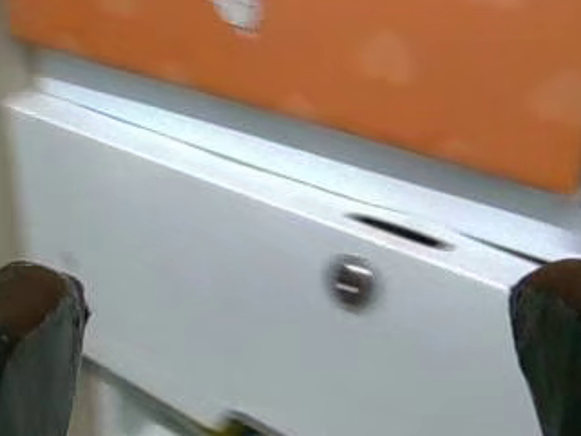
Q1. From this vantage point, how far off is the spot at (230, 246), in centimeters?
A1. About 33 cm

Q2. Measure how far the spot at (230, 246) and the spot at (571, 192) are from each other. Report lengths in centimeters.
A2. About 14 cm

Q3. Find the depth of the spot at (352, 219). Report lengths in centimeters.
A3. About 29 cm

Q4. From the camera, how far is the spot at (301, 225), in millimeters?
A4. About 304 mm

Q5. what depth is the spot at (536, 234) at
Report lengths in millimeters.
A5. About 267 mm

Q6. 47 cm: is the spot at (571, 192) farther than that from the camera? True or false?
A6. False

